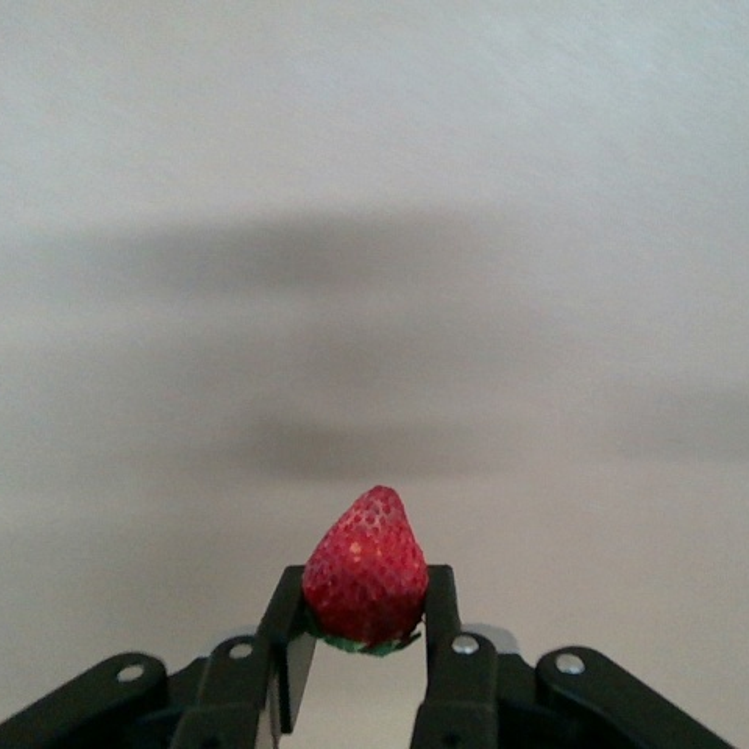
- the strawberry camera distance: 5.5 inches
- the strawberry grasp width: 1.2 inches
